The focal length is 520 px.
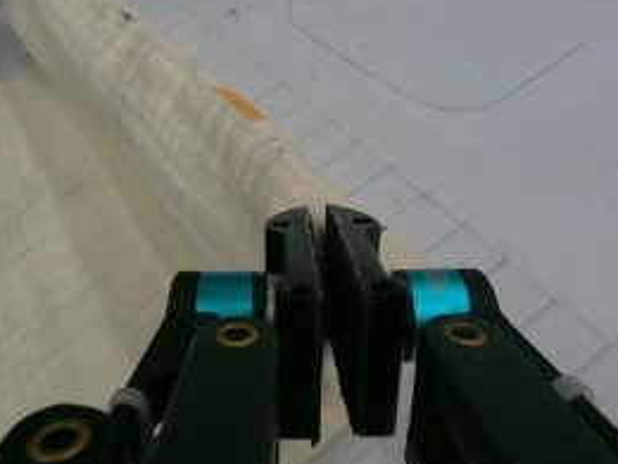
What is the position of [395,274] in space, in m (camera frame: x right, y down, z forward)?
(0.014, 0.007, 0.086)

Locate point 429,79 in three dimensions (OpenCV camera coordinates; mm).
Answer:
(53, -69, 238)

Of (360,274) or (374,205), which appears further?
(374,205)

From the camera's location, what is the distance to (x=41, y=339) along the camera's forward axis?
19.2 cm

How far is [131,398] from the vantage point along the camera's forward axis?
2.52 inches

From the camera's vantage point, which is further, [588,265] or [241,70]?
[241,70]

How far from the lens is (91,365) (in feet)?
0.597

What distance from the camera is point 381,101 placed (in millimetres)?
235

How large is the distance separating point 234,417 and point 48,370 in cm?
16.0

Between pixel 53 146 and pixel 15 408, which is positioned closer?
pixel 15 408

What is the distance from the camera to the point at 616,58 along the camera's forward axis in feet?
0.741

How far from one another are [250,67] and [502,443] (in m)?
0.244

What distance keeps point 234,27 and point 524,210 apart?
191 millimetres

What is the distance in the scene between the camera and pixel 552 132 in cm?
20.9

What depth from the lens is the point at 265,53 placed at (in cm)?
27.1

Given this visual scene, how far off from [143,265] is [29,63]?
19.8cm

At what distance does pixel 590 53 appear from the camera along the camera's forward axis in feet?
0.754

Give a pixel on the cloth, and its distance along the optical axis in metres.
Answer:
[55, 220], 0.228 metres
